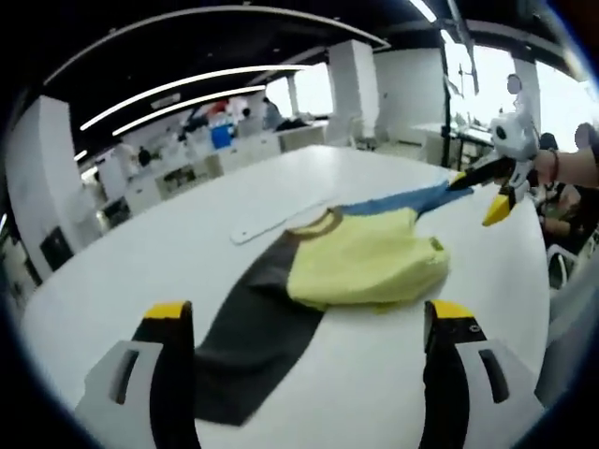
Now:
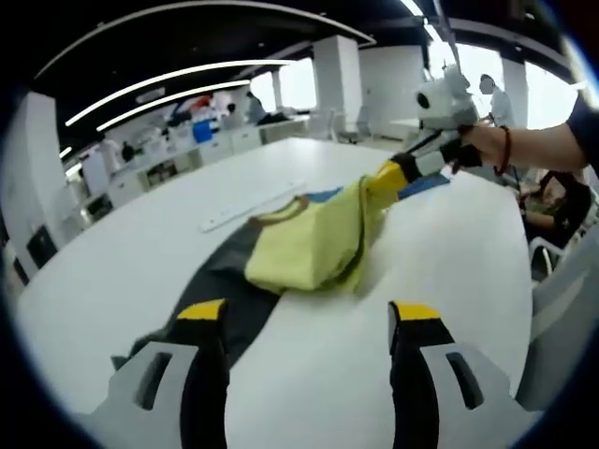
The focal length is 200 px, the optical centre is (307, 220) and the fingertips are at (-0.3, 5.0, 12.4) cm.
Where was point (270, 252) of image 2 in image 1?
[311, 267]
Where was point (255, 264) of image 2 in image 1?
[297, 280]
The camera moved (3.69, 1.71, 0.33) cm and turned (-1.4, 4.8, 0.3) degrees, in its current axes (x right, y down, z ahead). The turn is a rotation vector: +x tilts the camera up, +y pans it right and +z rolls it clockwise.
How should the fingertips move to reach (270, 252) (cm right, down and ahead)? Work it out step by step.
Match in image 1: (311, 267)
Lens distortion: small
Corrected for the turn = (311, 267) rotated by (1.4, -4.8, -0.3) degrees = (294, 262)
Parallax in x = 294 - 270 = 24 px
Pixels from centre = 294 - 307 = -13 px
Depth = (focal length × move right - pixels from centre × move ahead) / parallax = (200 × 3.69 - (-13) × 0.33) / 24 = (738 - (-4.29)) / 24 = 742.29 / 24 = 30.9 cm
Right of the camera ≈ -5.7 cm
Down from the camera ≈ 5.1 cm
Offset = (right, down, depth) - fingertips = (-5.7, 5.1, 30.9) - (-0.3, 5.0, 12.4) = (-5.4, 0.1, 18.5) cm
If I closed now, would that point be between the fingertips? no
